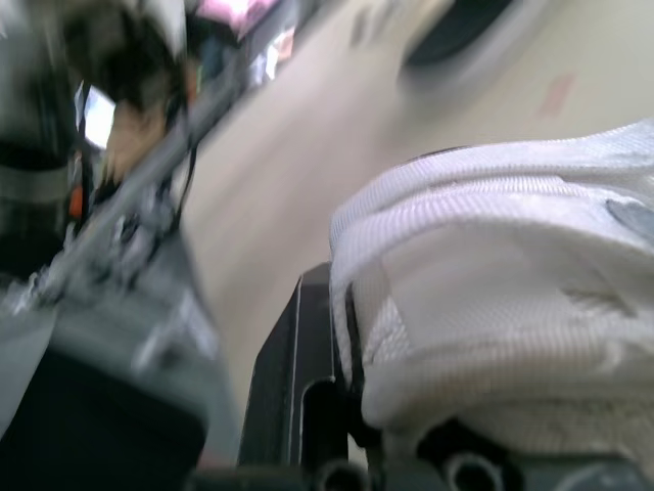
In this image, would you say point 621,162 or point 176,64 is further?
point 176,64

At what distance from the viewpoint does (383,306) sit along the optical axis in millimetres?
62

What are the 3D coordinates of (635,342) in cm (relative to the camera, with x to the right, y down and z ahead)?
(4.8, 1.5, 6.1)

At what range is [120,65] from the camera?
205 millimetres

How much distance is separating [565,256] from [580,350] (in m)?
0.015

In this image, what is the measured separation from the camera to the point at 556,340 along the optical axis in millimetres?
61

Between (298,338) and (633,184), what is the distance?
70mm

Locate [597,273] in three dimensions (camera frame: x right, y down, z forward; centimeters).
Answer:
(4.4, 0.4, 6.3)

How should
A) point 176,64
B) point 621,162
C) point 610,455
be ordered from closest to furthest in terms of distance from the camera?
point 610,455
point 621,162
point 176,64

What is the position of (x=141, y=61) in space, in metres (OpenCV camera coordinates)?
(-0.097, -0.097, 0.208)

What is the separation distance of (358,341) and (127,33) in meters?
0.212

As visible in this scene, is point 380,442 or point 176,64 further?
point 176,64

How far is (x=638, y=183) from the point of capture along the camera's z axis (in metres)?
0.075

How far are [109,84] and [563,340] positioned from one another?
0.761 ft

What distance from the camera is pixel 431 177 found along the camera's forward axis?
7.2cm

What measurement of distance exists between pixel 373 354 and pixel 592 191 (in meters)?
0.049

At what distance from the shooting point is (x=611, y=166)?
77 mm

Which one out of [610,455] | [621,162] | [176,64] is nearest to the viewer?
[610,455]

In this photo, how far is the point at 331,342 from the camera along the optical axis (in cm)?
6.2

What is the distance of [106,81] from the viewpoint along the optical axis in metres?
0.206

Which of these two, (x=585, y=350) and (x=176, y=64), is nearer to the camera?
(x=585, y=350)

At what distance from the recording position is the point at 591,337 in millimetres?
62
